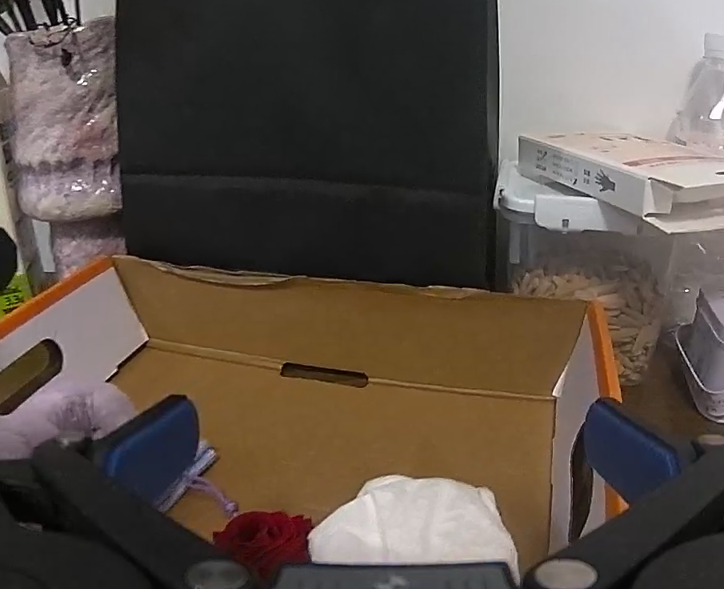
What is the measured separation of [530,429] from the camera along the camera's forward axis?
0.323m

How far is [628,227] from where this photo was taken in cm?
29.7

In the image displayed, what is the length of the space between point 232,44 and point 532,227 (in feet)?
0.690

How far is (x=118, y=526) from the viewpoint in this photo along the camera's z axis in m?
0.066

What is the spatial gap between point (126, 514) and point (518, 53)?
403mm

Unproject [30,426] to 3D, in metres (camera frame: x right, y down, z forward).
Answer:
(-0.148, 0.060, 0.232)

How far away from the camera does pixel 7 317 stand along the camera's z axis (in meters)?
0.309

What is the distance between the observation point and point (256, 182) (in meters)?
0.360

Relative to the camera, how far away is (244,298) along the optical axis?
0.379 meters

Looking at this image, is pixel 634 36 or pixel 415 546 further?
pixel 634 36

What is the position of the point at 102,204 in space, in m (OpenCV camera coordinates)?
(-0.191, -0.064, 0.405)

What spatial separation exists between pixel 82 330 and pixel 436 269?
23.3cm

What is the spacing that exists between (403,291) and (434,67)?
0.128 meters

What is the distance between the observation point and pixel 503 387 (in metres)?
0.351

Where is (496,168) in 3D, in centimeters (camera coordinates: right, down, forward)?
(7.6, -7.2, 32.8)

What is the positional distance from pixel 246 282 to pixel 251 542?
0.193 meters

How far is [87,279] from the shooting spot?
376mm

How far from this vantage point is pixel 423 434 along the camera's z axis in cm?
32.7

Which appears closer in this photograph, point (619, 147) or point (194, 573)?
point (194, 573)

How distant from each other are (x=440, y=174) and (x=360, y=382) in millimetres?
141

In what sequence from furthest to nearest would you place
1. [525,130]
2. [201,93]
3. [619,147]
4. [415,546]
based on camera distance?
1. [525,130]
2. [201,93]
3. [619,147]
4. [415,546]

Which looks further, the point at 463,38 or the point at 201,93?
the point at 201,93

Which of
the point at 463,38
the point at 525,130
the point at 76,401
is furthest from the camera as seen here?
the point at 525,130
